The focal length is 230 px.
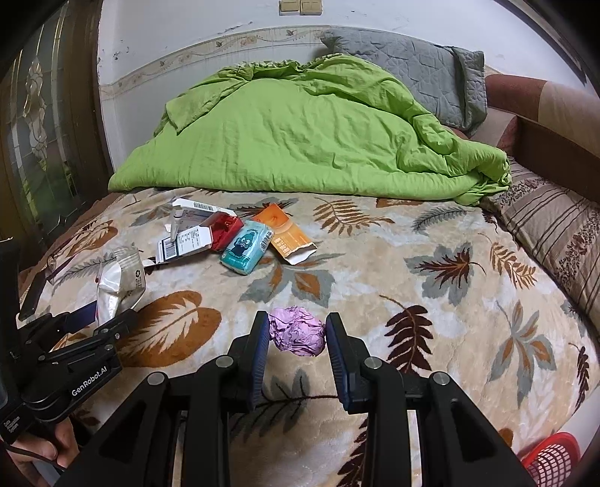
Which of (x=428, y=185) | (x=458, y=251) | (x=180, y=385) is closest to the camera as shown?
(x=180, y=385)

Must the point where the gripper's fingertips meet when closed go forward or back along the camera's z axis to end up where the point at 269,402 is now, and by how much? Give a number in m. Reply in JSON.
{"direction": "forward", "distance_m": 0.040}

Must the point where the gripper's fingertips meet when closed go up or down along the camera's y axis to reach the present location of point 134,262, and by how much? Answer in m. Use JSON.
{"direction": "up", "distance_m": 0.033}

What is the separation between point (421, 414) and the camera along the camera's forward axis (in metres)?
0.06

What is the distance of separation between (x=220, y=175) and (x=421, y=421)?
1.972 ft

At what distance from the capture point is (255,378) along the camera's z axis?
7.5 cm

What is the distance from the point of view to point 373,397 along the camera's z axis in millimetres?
65

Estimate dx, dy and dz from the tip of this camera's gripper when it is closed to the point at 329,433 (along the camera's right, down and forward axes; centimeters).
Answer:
(2.6, 10.6, 1.8)

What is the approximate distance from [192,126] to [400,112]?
0.63 metres

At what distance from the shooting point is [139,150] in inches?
23.11

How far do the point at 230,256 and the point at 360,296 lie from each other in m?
0.18

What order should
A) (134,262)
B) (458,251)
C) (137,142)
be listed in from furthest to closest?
(137,142) → (458,251) → (134,262)

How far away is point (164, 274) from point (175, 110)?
2.038ft

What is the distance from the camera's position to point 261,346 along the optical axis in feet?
0.30

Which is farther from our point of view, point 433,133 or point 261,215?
point 433,133

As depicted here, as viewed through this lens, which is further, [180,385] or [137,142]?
[137,142]

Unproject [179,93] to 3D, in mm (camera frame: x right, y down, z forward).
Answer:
(-528, -750, 741)

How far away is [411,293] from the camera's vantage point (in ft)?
0.87

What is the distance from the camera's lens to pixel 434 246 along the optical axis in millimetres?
350

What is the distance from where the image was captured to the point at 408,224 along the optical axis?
410 millimetres

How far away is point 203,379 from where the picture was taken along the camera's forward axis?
68 mm

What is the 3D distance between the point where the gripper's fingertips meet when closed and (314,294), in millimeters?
151

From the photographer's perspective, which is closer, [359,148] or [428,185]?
[428,185]

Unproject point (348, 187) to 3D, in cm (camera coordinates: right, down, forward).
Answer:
(12.0, -16.2, 49.8)

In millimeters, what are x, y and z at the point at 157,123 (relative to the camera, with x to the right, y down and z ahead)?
(-678, -663, 830)

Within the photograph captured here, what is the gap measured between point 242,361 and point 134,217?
54.6 cm

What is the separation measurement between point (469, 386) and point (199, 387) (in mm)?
239
